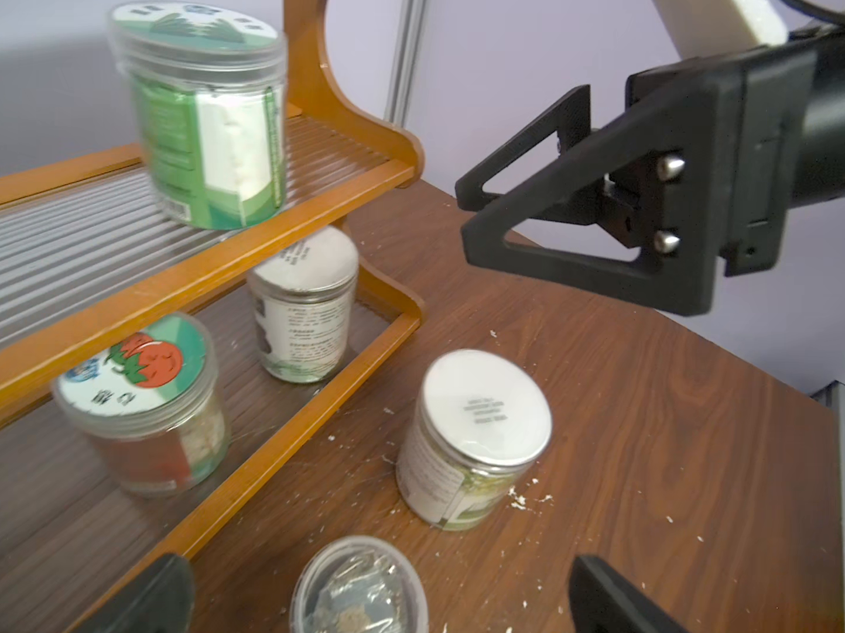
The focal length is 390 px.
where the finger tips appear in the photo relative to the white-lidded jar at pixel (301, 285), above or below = below
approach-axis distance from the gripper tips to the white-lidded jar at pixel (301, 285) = 19 cm
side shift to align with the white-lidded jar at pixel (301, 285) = 5 cm left
